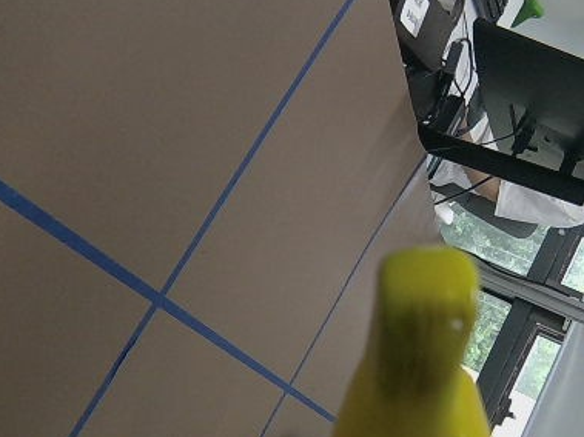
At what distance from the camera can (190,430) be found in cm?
75.4

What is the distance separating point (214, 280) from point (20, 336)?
0.22m

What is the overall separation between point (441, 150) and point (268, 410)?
0.51 m

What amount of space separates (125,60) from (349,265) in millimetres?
549

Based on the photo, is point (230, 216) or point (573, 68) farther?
point (573, 68)

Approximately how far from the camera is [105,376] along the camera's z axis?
23.21 inches

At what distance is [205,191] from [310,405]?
0.54 meters

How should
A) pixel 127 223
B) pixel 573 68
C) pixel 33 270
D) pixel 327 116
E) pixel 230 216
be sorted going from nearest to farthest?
1. pixel 33 270
2. pixel 127 223
3. pixel 230 216
4. pixel 327 116
5. pixel 573 68

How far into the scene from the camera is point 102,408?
0.60 metres

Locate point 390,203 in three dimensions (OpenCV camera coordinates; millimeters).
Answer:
(141, -21, 1015)

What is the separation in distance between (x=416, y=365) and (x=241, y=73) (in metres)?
0.48

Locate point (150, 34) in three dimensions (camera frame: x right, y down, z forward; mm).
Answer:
(-93, -122, 485)

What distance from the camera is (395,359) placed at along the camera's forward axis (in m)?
0.13

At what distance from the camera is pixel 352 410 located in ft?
0.48

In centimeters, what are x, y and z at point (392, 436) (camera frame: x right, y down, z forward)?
(2.0, 4.3, 13.8)

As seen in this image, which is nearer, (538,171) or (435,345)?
(435,345)

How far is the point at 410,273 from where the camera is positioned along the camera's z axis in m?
0.13

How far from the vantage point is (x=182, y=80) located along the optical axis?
0.53m

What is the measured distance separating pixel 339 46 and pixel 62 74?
339 millimetres

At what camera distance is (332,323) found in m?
1.00

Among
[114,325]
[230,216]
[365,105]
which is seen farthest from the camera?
[365,105]

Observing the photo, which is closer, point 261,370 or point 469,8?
point 261,370

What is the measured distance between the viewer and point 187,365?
69.9 cm
